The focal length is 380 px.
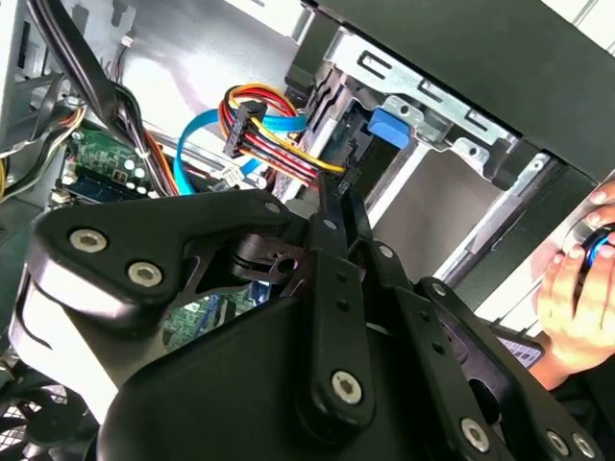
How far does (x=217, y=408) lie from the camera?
0.060 metres

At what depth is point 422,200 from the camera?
10.42 inches

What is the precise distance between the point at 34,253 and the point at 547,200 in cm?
17.2

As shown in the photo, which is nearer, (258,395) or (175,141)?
(258,395)

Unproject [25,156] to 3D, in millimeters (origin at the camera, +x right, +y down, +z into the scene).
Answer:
(-228, -58, 305)

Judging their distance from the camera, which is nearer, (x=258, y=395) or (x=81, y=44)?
(x=258, y=395)

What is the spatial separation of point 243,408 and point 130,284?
0.030m

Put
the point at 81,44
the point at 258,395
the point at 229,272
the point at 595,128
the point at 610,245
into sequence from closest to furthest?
the point at 258,395, the point at 229,272, the point at 595,128, the point at 81,44, the point at 610,245

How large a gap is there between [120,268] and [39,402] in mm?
353

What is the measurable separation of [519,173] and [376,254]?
0.075 metres

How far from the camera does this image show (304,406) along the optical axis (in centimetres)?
6.5

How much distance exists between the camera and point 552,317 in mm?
384

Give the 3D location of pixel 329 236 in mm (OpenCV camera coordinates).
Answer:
(7, 3, 116)

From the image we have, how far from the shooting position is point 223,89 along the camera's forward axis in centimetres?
29.6

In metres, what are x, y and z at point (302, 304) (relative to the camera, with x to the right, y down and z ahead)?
(-0.001, 0.018, 0.090)

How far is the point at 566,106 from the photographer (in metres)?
0.136

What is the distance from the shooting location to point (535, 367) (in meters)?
0.471

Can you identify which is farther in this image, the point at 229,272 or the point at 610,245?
the point at 610,245

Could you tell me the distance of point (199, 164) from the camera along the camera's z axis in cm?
31.9

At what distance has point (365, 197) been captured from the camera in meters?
0.176

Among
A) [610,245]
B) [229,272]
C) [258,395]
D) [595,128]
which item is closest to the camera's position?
[258,395]

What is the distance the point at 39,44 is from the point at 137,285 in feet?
0.957

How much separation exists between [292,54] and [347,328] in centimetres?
25.4
